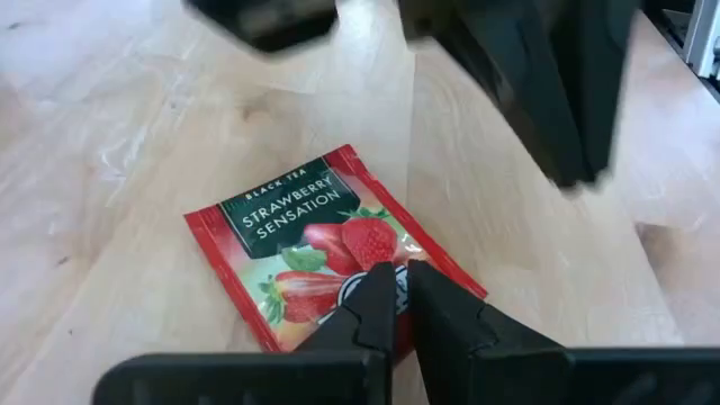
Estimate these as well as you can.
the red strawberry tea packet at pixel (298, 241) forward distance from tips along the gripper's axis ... 0.4 inches
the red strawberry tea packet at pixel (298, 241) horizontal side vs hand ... left
